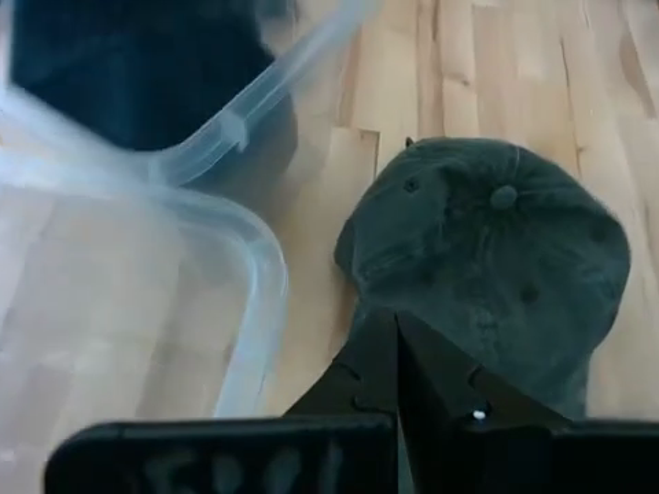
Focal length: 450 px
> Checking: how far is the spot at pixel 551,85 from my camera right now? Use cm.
41.3 centimeters
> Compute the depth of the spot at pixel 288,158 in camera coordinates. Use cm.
36.1 centimeters
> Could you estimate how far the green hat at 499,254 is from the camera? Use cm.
28.5 centimeters
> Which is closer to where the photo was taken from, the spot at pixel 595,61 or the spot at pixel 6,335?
the spot at pixel 6,335
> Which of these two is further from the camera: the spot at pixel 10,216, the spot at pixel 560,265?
the spot at pixel 10,216
